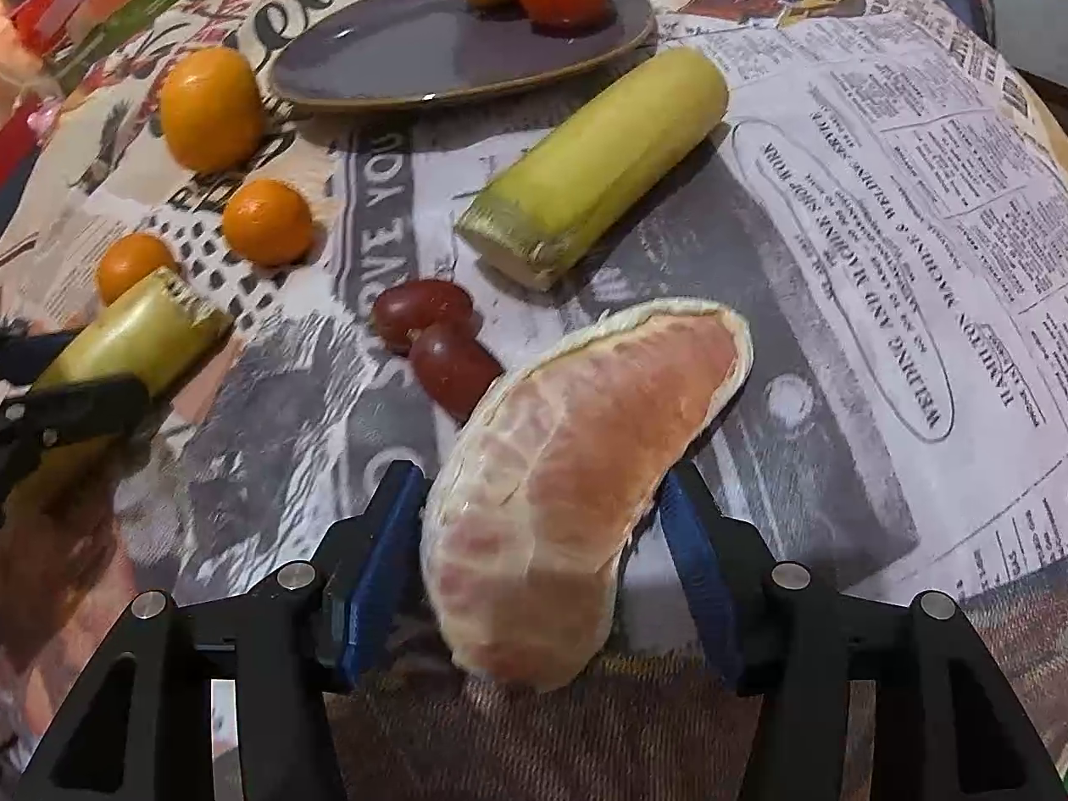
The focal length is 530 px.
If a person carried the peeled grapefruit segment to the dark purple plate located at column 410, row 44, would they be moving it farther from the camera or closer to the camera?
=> farther
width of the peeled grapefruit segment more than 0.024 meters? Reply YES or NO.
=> YES
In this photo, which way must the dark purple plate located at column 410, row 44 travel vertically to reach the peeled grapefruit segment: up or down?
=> down
